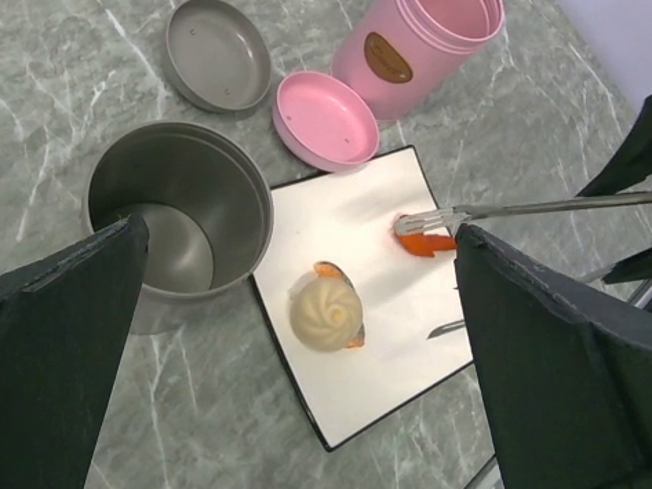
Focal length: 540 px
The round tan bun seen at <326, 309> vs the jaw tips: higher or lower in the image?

In the image, the round tan bun seen at <326, 309> appears lower than the jaw tips.

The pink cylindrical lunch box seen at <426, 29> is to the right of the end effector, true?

Yes

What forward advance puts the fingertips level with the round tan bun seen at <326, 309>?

It's 10.5 centimetres.

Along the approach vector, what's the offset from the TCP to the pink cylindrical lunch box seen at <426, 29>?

Approx. 30.4 centimetres.

